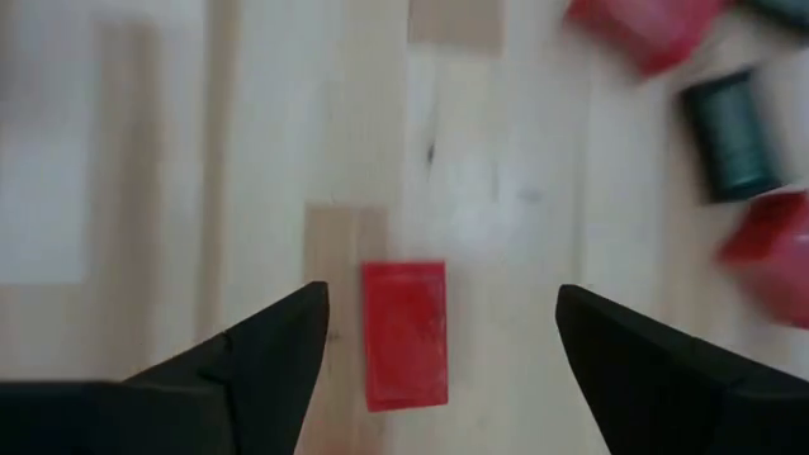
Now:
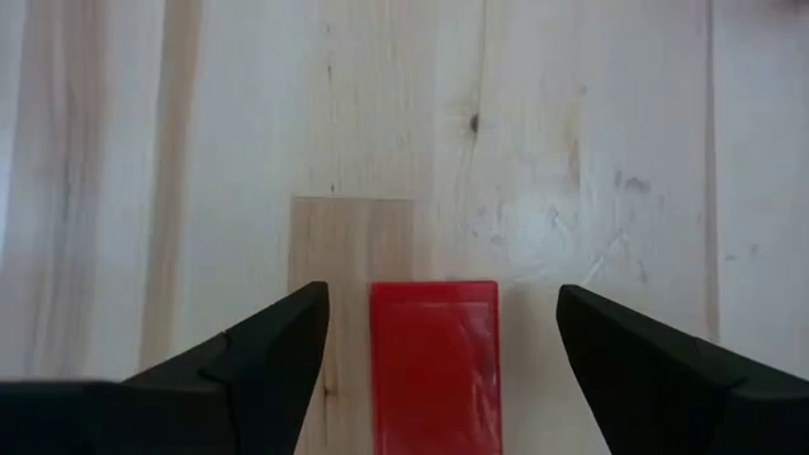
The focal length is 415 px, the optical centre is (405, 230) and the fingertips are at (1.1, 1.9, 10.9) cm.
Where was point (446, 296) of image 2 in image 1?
[412, 272]
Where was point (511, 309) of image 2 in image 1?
[453, 279]
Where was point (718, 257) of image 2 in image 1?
[583, 245]
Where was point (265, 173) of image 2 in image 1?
[285, 185]
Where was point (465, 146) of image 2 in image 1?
[424, 168]
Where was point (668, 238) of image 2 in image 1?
[553, 232]
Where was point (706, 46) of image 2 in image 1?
[586, 105]
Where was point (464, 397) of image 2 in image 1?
[424, 343]
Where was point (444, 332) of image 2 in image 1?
[410, 297]
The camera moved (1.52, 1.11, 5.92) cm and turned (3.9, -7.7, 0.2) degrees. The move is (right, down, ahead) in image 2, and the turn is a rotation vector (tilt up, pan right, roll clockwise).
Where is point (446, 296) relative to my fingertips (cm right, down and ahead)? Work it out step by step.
Match in image 1: (412, 272)
Lens distortion: small
Corrected for the turn = (412, 272) rotated by (-3.9, 7.7, -0.2) degrees = (469, 301)
Shift in x = 469 − 446 = 23 px
Pixels from centre = 469 − 405 = 64 px
Depth = (focal length × move right − pixels from centre × move ahead) ÷ shift = (415 × 1.52 − 64 × 5.92) ÷ 23 = (630.8 − 378.88) ÷ 23 = 251.92 ÷ 23 = 11.0 cm
Right of the camera = (x − centre x) × depth ÷ focal length = (446 − 405) × 11.0 ÷ 415 = 1.1 cm
Down from the camera = (y − centre y) × depth ÷ focal length = (296 − 230) × 11.0 ÷ 415 = 1.7 cm
From the fingertips = (right, down, depth) − fingertips = (1.1, 1.7, 11.0) − (1.1, 1.9, 10.9) = (0.0, -0.2, 0.1) cm
Between the fingers? yes
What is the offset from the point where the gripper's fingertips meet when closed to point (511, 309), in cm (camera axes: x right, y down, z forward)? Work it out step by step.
Match in image 1: (453, 279)
Lens distortion: small
Corrected for the turn = (453, 279) rotated by (-3.9, 7.7, -0.2) degrees = (512, 309)
Shift in x = 512 − 511 = 1 px, too small to triangulate
Depth by eye ≈ 12.5 cm
Right of the camera = (x − centre x) × depth ÷ focal length = (511 − 405) × 12.5 ÷ 415 = 3.2 cm
Down from the camera = (y − centre y) × depth ÷ focal length = (309 − 230) × 12.5 ÷ 415 = 2.4 cm
From the fingertips = (right, down, depth) − fingertips = (3.2, 2.4, 12.5) − (1.1, 1.9, 10.9) = (2.1, 0.5, 1.6) cm
Between the fingers? maybe
